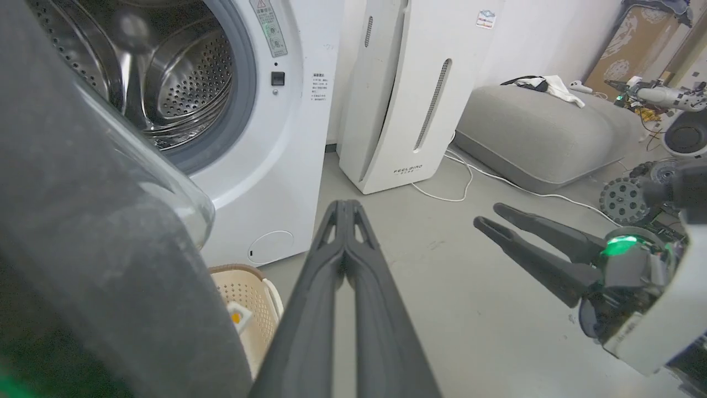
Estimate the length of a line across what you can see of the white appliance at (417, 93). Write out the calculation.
Physical size ≈ 39.6 cm
Edges: (352, 78), (465, 104)
Size in the image = sqrt((465 - 352)^2 + (104 - 78)^2) = 116 px
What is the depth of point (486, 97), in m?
1.306
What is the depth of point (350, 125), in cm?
97.9
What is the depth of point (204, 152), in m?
0.455
